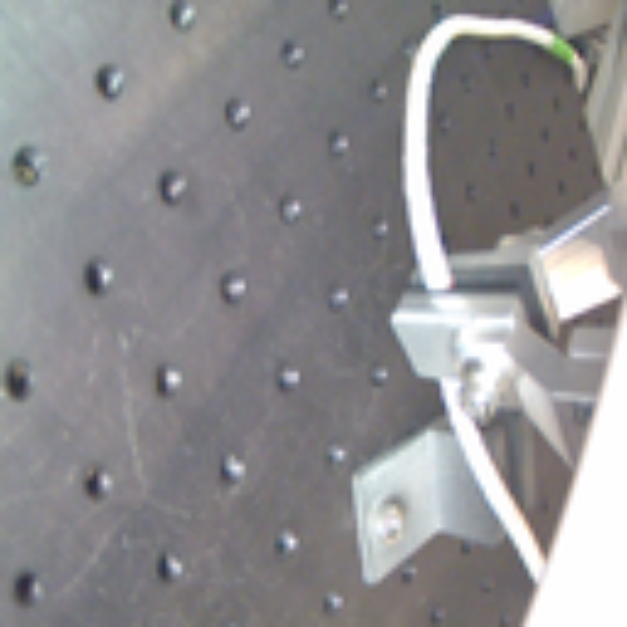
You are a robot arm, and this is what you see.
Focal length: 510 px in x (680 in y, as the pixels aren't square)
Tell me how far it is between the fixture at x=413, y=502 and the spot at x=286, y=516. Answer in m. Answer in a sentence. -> The segment joining the fixture at x=413, y=502 and the spot at x=286, y=516 has a length of 0.051 m.
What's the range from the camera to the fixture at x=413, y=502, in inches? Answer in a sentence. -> The camera is separated from the fixture at x=413, y=502 by 6.6 in.
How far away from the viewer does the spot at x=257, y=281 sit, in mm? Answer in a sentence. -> The camera sees the spot at x=257, y=281 at a depth of 135 mm.
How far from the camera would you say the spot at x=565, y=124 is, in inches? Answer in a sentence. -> From where the picture was taken, the spot at x=565, y=124 is about 10.1 in away.
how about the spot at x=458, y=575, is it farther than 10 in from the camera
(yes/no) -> no
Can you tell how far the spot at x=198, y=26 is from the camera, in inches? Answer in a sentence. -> From where the picture was taken, the spot at x=198, y=26 is about 4.9 in away.
